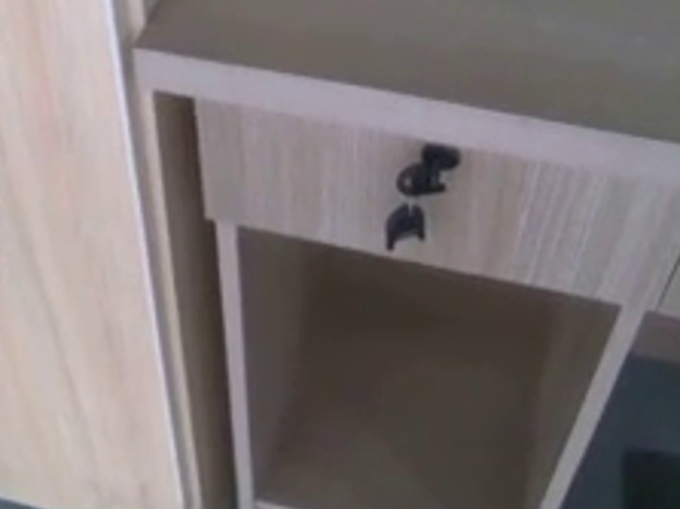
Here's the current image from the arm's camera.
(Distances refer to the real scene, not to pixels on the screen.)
The vector from pixel x=68, y=77 to pixel x=269, y=501 has a length of 50.7cm.
The camera sees pixel x=297, y=32 at a depth of 52.4cm.
Pixel x=666, y=153 sits 49.1cm from the camera.
From the camera's viewpoint, the closer of pixel x=275, y=19 and pixel x=364, y=355 is pixel x=275, y=19.
The distance from the camera to pixel x=68, y=77 is 52.9cm.
The picture puts pixel x=269, y=501 at a depth of 91.1cm.
As far as I can tell, pixel x=413, y=272 is 106.8cm from the camera.
